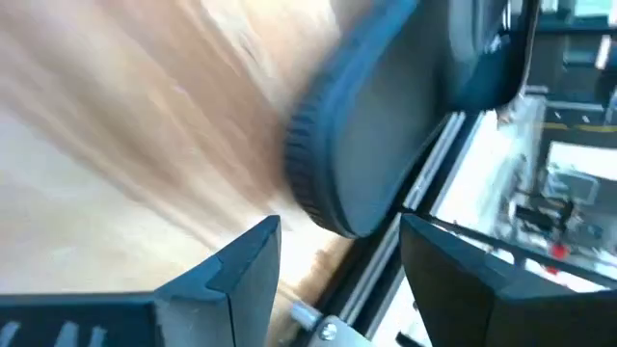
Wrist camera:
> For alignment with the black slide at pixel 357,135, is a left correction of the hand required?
no
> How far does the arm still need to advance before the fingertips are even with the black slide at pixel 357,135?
63 mm
